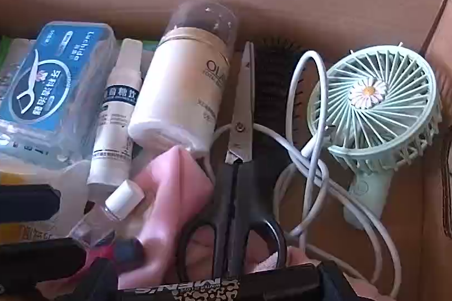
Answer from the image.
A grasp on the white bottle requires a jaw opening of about 0.045m.
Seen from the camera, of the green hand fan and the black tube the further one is the green hand fan.
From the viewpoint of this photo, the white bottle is 0.176m away.
